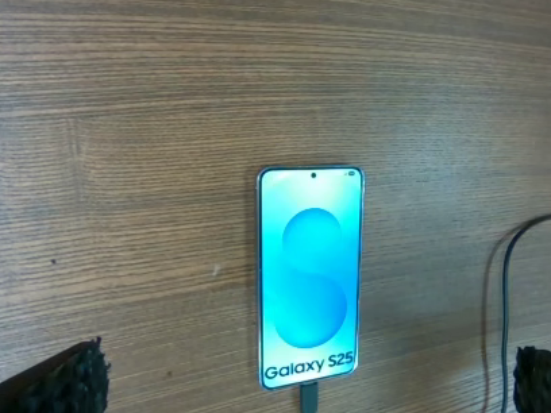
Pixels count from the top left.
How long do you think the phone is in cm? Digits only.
14.3

